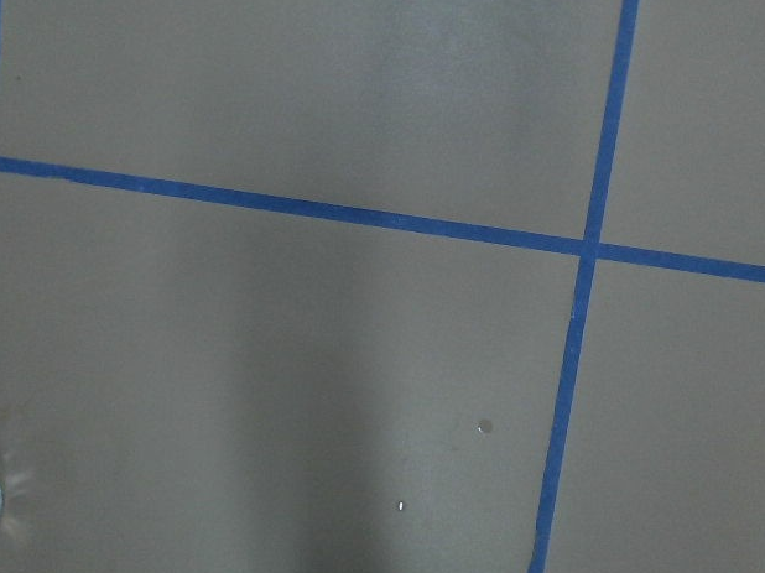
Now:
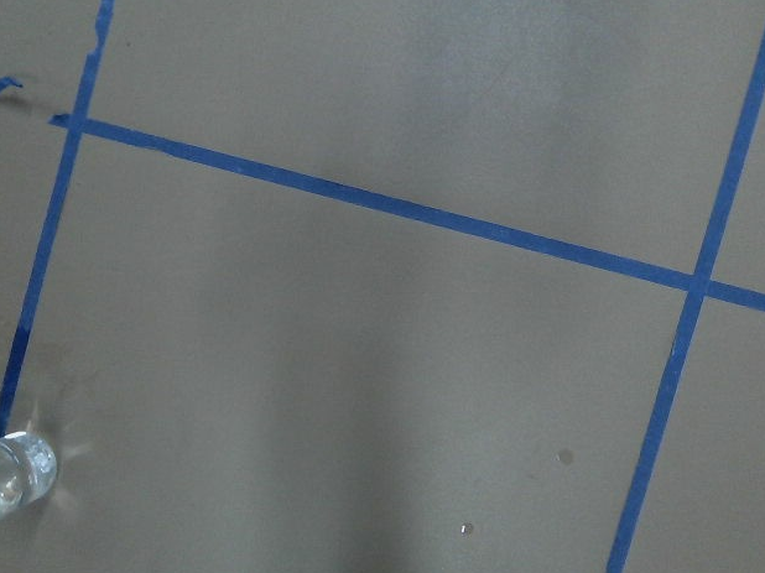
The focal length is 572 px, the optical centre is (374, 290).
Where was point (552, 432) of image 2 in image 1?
[469, 405]
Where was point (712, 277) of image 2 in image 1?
[601, 240]
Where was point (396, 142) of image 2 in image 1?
[289, 145]
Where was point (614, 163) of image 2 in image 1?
[498, 143]
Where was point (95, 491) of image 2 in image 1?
[43, 515]
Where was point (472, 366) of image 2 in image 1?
[387, 352]
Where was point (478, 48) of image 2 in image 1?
[356, 46]
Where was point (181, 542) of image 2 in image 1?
[131, 553]
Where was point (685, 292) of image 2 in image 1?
[578, 257]
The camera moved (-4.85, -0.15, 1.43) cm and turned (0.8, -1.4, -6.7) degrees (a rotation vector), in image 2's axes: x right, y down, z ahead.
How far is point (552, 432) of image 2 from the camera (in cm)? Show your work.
Match in image 1: (469, 405)
Lens distortion: small
Without the rotation = (469, 405) rotated by (-0.8, 1.4, 6.7) degrees = (469, 425)
Disparity in x = 469 − 552 = -83 px
Pixels from centre = 469 − 374 = 95 px
Depth = (focal length × move right − pixels from centre × move ahead) / disparity = (572 × (-4.85) − 95 × 1.43) / (-83) = (-2774.2 − 135.85) / (-83) = -2910.05 / (-83) = 35.1 cm
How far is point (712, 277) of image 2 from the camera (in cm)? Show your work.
Match in image 1: (601, 240)
Lens distortion: small
Without the rotation = (601, 240) rotated by (-0.8, 1.4, 6.7) degrees = (621, 275)
Disparity in x = 621 − 712 = -91 px
Pixels from centre = 621 − 374 = 247 px
Depth = (focal length × move right − pixels from centre × move ahead) / disparity = (572 × (-4.85) − 247 × 1.43) / (-91) = (-2774.2 − 353.21) / (-91) = -3127.41 / (-91) = 34.4 cm
